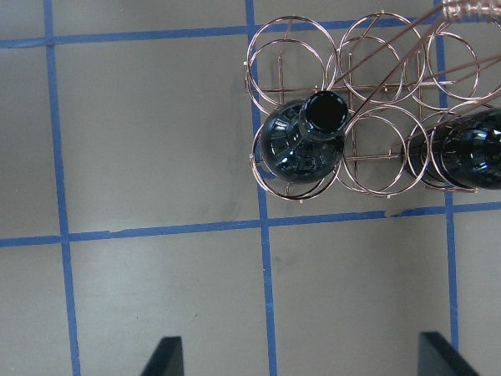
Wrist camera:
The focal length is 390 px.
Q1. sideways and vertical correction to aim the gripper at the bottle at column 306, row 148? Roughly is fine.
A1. right by 1 inch / up by 3 inches

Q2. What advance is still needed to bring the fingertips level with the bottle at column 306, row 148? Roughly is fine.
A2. 6 inches

